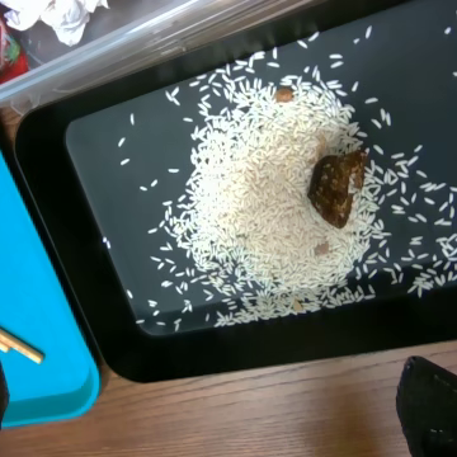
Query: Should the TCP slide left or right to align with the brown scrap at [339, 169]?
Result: right
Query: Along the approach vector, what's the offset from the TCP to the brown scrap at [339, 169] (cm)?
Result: ~13.8 centimetres
